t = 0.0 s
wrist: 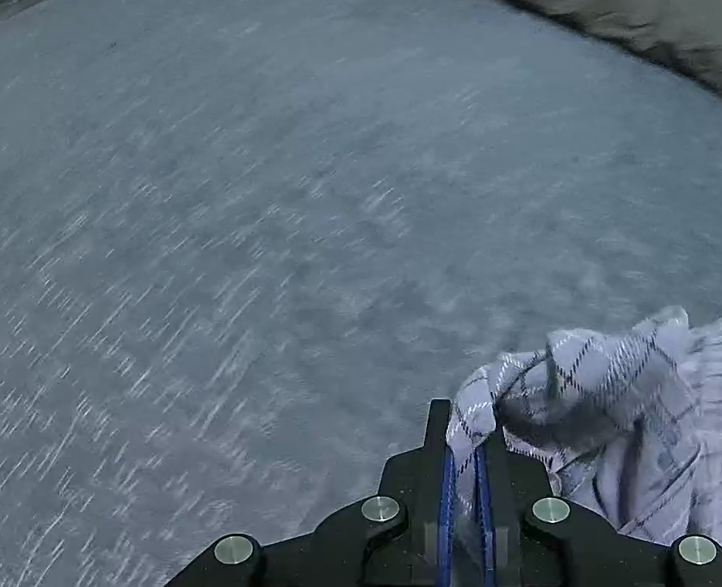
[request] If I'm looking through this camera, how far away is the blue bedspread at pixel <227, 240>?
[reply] Approximately 251 millimeters
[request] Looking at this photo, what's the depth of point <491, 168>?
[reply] Approximately 323 millimeters
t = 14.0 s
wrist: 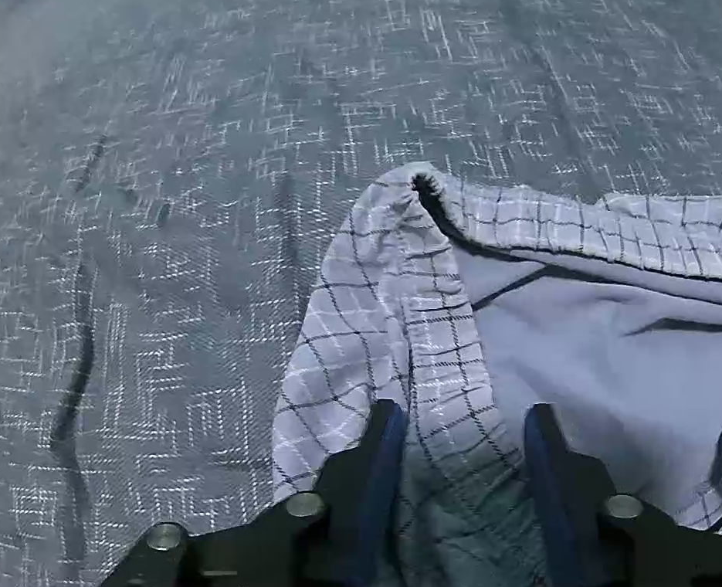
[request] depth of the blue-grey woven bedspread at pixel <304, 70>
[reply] Approximately 207 millimeters
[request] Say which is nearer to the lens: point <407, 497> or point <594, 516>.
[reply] Point <594, 516>
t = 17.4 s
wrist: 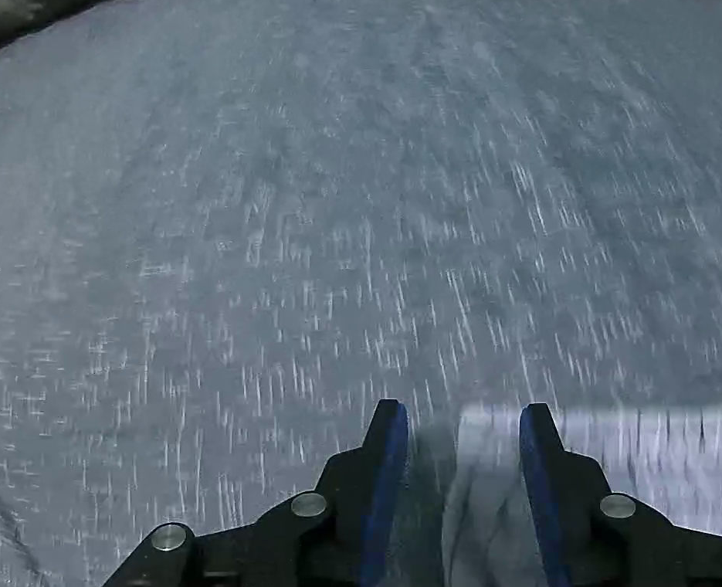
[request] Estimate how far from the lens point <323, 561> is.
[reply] Approximately 70 millimeters
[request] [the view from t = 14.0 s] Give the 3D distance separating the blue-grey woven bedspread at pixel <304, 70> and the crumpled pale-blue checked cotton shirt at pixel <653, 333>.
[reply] Approximately 187 millimeters
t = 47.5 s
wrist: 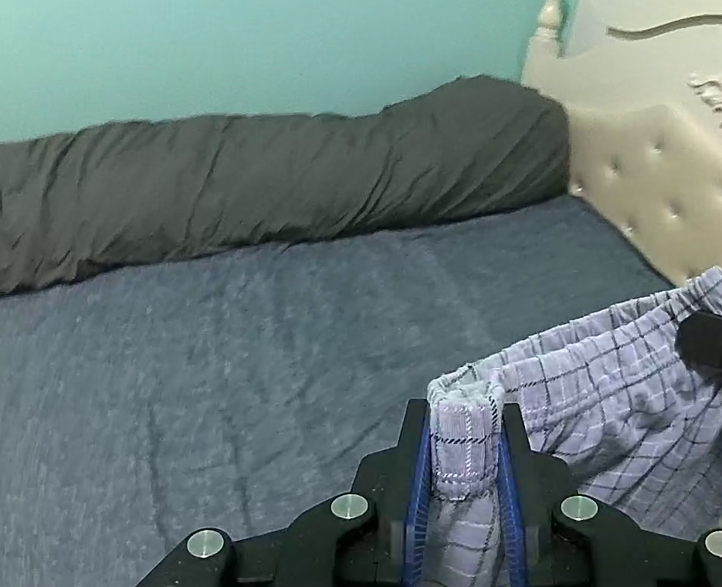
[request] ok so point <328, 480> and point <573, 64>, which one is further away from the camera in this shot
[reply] Point <573, 64>
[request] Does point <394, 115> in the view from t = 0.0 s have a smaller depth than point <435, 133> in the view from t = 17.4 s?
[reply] No
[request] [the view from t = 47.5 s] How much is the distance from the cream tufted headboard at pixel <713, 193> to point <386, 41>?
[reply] Approximately 824 millimeters
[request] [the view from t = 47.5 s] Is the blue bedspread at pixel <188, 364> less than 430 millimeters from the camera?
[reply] No
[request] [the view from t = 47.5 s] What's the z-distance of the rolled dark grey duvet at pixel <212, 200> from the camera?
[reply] Approximately 862 millimeters
